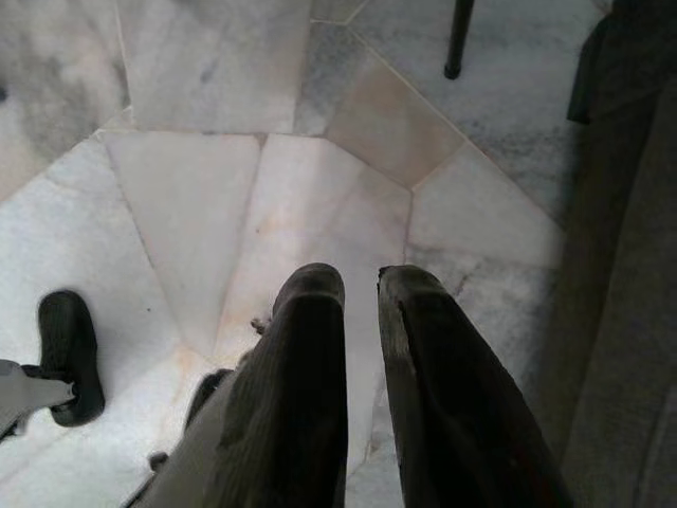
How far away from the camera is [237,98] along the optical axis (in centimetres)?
64.3

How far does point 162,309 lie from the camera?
643mm

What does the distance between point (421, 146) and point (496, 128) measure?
121mm

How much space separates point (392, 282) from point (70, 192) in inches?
26.94

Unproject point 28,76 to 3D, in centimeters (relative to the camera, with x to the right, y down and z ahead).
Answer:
(-44.9, -25.3, 63.0)

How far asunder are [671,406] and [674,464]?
42 mm

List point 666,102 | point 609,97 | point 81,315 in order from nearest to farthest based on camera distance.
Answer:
1. point 666,102
2. point 609,97
3. point 81,315

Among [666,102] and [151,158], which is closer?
[666,102]

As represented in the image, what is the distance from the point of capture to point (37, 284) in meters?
0.634

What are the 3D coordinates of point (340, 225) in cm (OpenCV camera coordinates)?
(0.7, -3.6, 65.3)

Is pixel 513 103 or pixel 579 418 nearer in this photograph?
pixel 579 418

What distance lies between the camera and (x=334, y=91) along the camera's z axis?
0.648 meters

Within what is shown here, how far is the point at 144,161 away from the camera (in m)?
0.638

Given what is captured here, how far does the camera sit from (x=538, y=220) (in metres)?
0.667

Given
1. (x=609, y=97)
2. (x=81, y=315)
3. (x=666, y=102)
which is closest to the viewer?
(x=666, y=102)

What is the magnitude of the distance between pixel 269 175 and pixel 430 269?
28.4cm

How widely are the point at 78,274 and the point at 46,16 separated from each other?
14.96 inches

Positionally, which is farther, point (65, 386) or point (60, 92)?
point (60, 92)

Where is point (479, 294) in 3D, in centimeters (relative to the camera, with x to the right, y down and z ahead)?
(22.5, 7.0, 66.6)

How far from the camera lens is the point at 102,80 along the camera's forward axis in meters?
0.634

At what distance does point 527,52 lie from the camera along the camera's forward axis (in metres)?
0.660

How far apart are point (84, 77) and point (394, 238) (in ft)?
1.697

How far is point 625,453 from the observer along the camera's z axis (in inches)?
14.71
